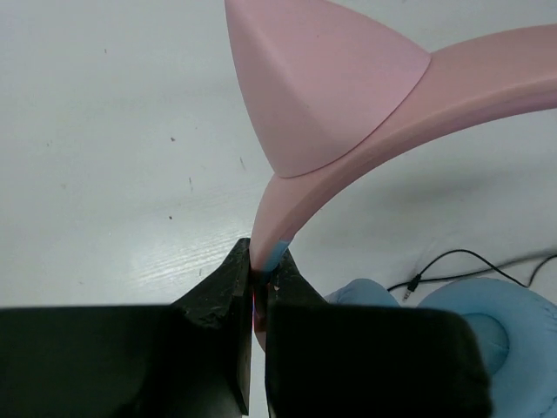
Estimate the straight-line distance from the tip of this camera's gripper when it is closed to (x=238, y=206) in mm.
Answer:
246

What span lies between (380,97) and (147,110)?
0.383 meters

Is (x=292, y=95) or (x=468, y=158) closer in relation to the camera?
(x=292, y=95)

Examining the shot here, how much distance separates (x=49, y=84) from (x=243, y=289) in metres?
0.458

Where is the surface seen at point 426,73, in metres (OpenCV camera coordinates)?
(0.037, -0.035, 0.085)

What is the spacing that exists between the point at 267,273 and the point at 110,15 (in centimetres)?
45.7

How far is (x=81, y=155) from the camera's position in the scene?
405mm

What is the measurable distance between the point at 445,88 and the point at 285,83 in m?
0.039

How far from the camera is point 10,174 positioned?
0.407 m

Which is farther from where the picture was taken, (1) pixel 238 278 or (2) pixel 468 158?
(2) pixel 468 158

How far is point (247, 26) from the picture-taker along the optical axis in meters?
0.090

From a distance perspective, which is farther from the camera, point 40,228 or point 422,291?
point 40,228

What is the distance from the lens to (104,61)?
0.415 m

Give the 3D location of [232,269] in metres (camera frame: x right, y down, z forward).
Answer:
(-0.015, 0.018, 0.110)

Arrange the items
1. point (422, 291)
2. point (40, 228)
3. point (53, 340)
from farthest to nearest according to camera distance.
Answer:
1. point (40, 228)
2. point (422, 291)
3. point (53, 340)

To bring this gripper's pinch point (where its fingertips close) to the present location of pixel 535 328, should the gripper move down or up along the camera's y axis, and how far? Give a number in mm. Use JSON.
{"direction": "down", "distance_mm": 39}

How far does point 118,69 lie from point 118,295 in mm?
271

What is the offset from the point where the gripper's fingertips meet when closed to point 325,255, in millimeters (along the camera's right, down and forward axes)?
(58, 32, 232)

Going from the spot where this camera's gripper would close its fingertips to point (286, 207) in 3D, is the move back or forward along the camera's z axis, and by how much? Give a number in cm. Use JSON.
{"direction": "back", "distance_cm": 4.8}

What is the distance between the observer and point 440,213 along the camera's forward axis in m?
0.380

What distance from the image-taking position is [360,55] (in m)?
0.084

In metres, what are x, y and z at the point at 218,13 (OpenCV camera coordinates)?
(-0.074, -0.243, 0.415)

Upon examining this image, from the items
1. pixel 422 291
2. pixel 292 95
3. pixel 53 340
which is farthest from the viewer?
pixel 422 291

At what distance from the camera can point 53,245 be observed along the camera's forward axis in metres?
0.396

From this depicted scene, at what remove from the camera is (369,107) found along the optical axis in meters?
0.084

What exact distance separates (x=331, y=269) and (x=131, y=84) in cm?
32.2

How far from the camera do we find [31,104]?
414 mm
